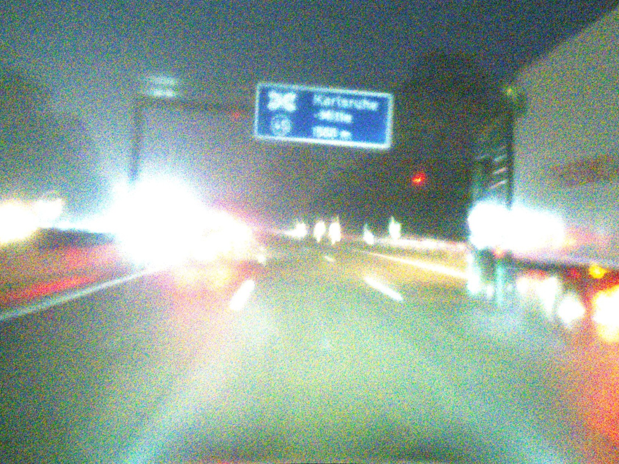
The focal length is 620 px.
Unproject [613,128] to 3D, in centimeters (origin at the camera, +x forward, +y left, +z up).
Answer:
(737, -361, 117)

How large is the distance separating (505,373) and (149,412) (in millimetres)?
3771

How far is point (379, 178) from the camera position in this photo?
30239 millimetres

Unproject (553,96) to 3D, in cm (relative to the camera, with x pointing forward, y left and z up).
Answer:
(913, -359, 190)

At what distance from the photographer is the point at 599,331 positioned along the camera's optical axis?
722 centimetres

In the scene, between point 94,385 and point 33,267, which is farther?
point 33,267

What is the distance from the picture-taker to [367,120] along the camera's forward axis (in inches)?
1183

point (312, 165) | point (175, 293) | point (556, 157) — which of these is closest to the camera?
point (556, 157)

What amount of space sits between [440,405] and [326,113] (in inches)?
996

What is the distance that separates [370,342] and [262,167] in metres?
22.0

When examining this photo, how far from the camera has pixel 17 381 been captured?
6405mm

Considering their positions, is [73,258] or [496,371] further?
[73,258]

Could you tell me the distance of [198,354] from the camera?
305 inches

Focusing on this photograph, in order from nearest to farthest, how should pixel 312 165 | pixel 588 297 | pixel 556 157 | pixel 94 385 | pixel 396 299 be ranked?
pixel 94 385 → pixel 588 297 → pixel 556 157 → pixel 396 299 → pixel 312 165

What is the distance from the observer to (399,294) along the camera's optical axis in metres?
15.3

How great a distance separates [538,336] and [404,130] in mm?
22736

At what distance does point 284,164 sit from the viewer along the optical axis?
3005 cm

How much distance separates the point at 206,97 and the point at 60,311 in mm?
19813

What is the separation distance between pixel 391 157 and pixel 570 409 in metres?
25.4

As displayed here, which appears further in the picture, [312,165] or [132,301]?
[312,165]

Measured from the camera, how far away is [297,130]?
29.8m

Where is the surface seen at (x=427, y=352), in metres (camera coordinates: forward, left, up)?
(7.82, -1.48, -1.44)

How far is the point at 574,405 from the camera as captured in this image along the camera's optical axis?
18.2 feet
